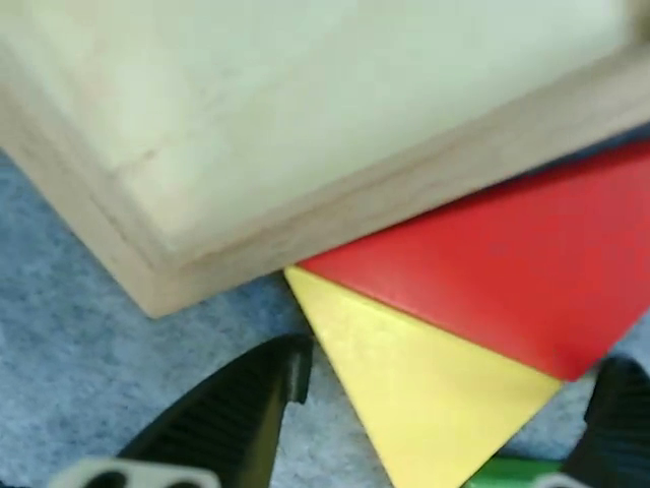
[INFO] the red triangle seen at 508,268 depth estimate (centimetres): 10
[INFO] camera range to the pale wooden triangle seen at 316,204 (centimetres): can't see any pale wooden triangle
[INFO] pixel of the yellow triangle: 427,390
